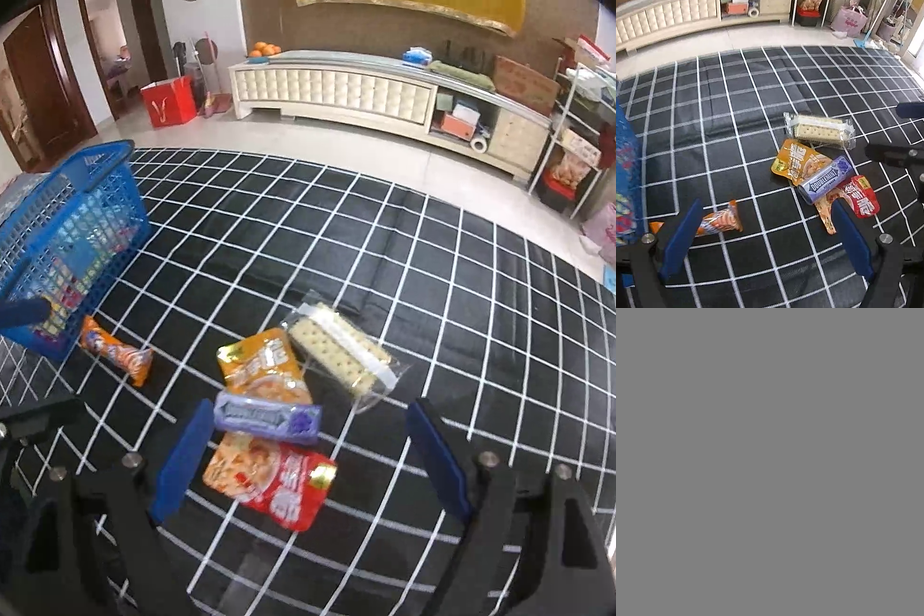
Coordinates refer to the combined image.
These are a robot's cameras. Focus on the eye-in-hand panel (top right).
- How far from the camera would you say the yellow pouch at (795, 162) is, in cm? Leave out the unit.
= 25.5
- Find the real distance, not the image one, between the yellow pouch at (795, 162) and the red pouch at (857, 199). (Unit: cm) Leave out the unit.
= 9.8
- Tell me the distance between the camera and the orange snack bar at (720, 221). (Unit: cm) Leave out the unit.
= 19.7
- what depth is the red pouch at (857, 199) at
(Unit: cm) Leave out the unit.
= 23.3
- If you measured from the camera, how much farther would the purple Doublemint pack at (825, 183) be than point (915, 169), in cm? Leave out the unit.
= 13.2
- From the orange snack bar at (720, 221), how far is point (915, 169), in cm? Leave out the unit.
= 18.9
